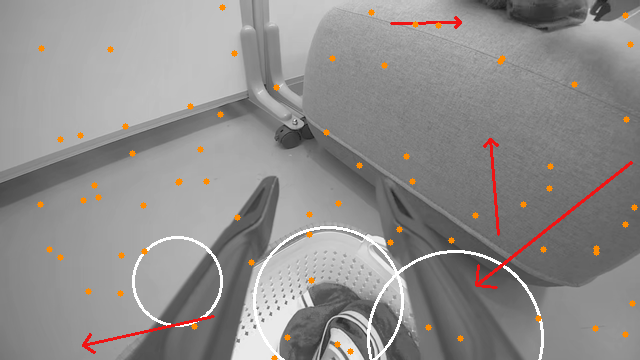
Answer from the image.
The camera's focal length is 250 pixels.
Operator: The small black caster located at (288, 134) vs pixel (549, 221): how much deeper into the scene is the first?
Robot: 13.0 inches
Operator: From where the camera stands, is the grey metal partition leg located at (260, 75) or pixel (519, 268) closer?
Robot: pixel (519, 268)
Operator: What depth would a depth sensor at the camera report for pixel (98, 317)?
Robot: 13.0 inches
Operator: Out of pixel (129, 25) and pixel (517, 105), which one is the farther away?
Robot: pixel (129, 25)
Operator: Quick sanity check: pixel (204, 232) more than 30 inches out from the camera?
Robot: no
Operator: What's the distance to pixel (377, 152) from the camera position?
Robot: 16.4 inches
